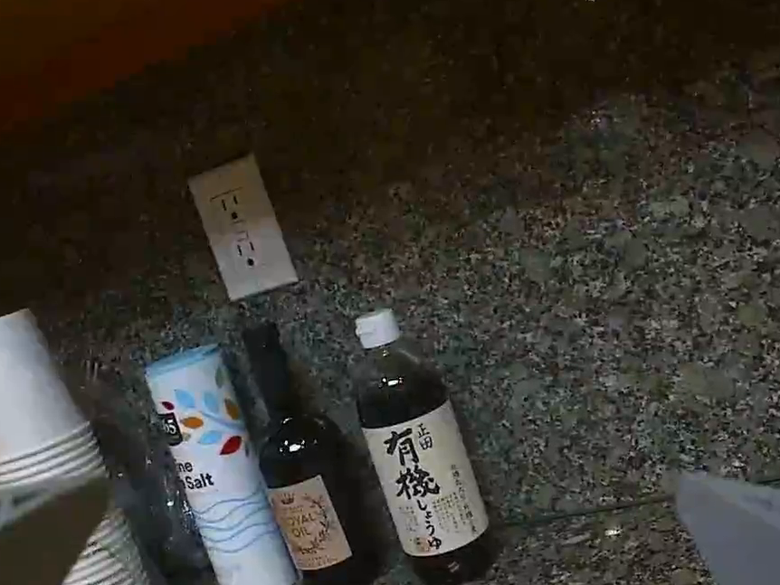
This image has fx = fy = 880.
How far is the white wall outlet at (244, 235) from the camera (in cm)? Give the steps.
Real span ≈ 11.1 cm
Opposite edges: (219, 166), (265, 290)
Span in the image = √((265 − 219)² + (290 − 166)²) = 132 px
Depth = focal length × real span / span in the image = 880 × 11.1 / 132 = 74.0 cm
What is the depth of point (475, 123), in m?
0.653
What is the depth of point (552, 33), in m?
0.622
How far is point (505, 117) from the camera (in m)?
0.644
